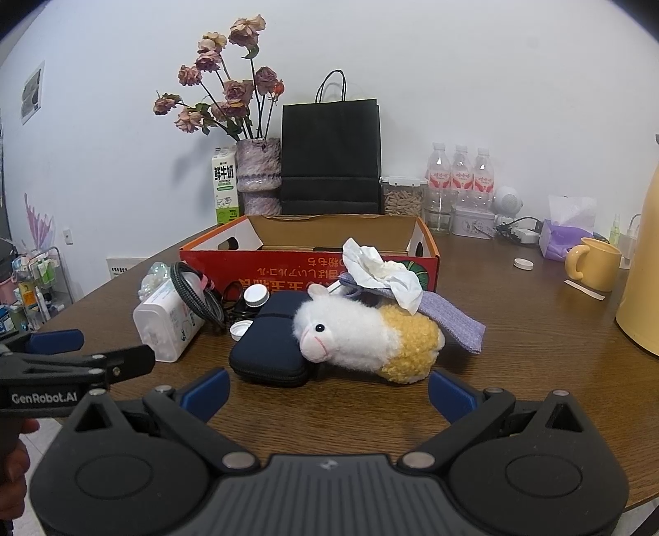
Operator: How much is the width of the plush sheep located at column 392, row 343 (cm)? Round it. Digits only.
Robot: 5
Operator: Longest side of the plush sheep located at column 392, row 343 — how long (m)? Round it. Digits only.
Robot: 0.12
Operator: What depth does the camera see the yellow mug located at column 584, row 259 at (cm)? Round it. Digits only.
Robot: 42
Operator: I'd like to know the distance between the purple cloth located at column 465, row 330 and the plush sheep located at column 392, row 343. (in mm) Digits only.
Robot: 70
